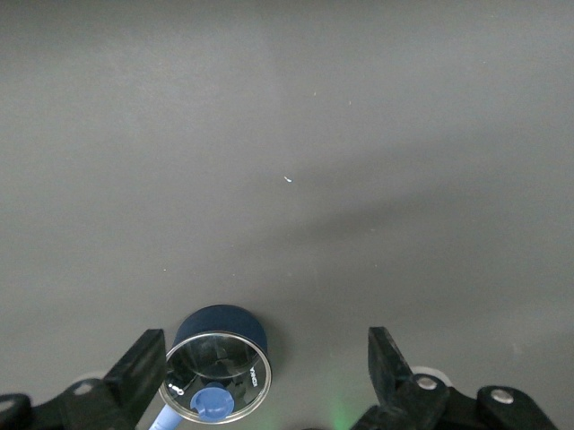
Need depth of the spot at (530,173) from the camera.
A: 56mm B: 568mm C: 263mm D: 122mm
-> B
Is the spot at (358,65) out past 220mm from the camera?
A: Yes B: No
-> A
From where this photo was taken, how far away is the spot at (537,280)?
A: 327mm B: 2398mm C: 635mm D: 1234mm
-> C
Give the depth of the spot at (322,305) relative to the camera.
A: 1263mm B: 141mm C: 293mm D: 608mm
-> D
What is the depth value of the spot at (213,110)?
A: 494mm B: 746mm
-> A
